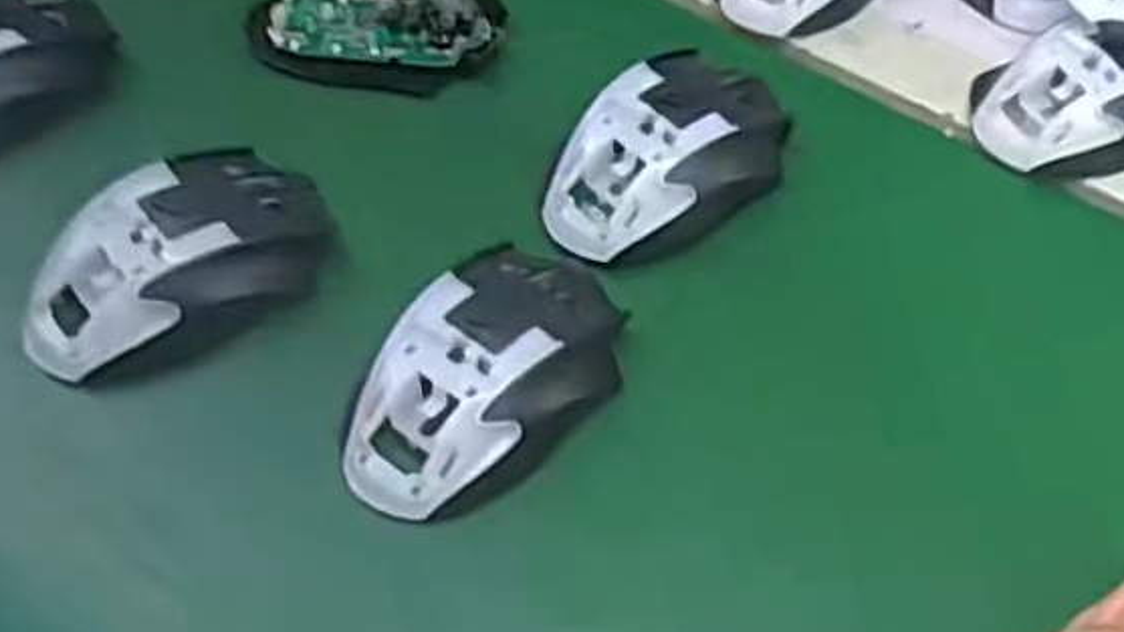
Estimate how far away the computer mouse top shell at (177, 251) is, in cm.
45.1
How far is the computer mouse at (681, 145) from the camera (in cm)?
48.7
